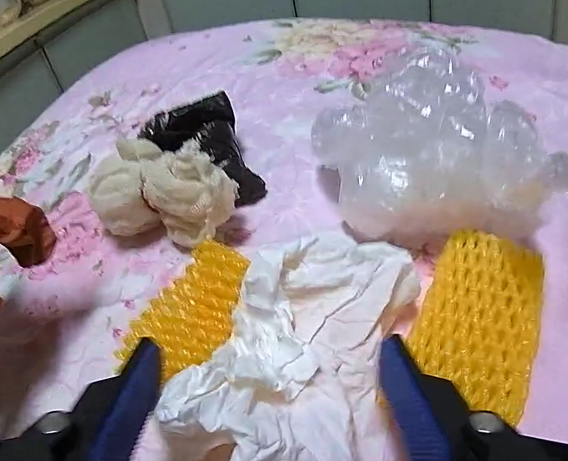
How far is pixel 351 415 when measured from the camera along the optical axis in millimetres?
112

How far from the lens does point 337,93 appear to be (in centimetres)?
27.9

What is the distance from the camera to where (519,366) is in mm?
110

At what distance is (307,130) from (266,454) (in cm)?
20.2

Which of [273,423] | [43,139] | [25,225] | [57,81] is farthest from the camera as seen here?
[57,81]

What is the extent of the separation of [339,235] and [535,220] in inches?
3.51

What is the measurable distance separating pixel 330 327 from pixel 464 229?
6.6 cm

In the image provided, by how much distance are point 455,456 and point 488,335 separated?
0.066 metres

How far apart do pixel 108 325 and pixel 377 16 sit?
104.0cm

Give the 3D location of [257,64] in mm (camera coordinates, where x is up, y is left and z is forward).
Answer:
(145, 22, 331)

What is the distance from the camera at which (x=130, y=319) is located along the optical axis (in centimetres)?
17.0

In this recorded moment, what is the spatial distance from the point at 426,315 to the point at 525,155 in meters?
0.073

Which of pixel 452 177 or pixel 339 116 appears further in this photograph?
pixel 339 116

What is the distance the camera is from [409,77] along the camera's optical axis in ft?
0.457

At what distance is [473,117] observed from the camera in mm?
131

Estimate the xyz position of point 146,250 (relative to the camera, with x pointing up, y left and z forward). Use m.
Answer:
(-0.010, 0.071, 0.200)

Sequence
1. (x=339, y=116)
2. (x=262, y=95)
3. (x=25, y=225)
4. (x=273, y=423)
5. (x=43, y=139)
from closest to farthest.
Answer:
(x=273, y=423), (x=25, y=225), (x=339, y=116), (x=262, y=95), (x=43, y=139)

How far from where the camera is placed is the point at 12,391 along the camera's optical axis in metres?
0.148

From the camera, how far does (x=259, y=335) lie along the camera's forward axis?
126 mm

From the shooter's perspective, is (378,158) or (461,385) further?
(378,158)

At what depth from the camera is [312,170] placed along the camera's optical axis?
0.730 ft

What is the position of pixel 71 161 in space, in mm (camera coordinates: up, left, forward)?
(55, 165, 280)

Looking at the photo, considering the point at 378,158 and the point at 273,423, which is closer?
the point at 273,423
